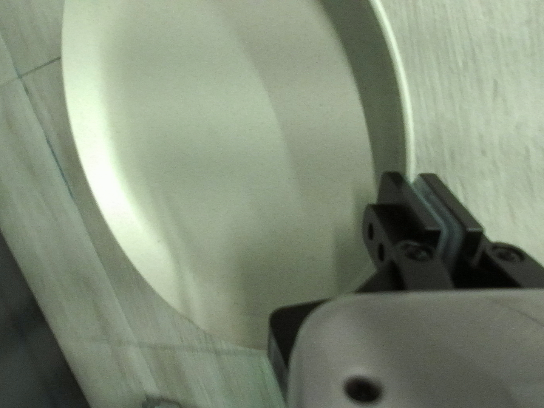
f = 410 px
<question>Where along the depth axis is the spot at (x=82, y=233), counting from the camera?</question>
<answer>16.6 in</answer>
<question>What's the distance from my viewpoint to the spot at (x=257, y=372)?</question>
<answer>15.7 in</answer>
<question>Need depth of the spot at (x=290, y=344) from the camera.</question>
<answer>3.4 in</answer>
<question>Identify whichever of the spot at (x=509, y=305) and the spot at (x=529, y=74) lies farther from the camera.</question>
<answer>The spot at (x=529, y=74)</answer>
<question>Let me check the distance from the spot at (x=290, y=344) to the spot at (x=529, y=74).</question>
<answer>8.5 in</answer>
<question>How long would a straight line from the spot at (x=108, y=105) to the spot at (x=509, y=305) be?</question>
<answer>10.0 in</answer>
